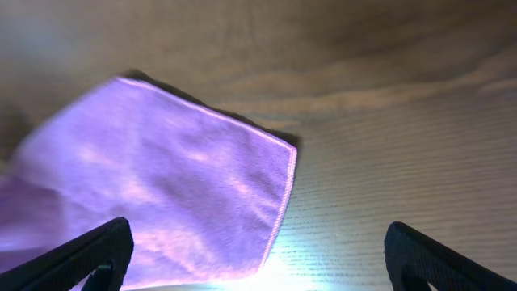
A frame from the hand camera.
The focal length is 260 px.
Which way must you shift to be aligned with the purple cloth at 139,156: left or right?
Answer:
left
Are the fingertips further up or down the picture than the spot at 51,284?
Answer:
up
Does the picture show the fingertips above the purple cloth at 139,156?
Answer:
no
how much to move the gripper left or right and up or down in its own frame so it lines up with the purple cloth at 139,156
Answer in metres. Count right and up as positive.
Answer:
-0.123, -0.054
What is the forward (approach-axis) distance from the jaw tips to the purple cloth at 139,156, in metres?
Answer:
0.170
